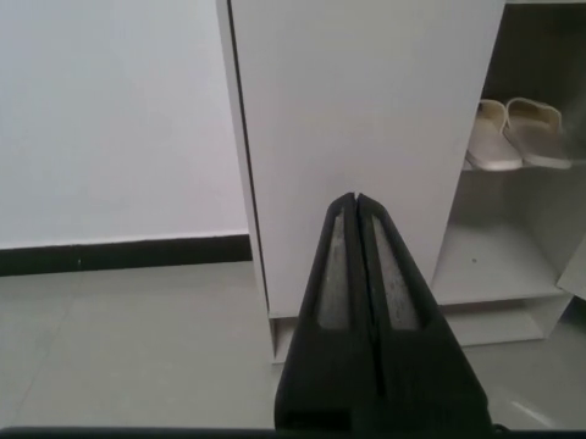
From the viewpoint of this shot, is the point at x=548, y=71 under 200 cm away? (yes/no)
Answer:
yes
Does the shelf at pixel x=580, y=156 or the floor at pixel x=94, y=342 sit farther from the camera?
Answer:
the floor
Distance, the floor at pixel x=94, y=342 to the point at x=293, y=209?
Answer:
~54.3 cm
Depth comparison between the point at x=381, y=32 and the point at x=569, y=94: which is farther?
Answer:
the point at x=569, y=94
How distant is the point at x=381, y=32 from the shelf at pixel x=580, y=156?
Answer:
~40.0 cm
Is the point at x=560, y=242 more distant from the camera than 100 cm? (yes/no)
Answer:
no
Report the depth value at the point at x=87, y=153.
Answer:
~74.3 cm
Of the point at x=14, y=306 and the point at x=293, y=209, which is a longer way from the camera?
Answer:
the point at x=14, y=306
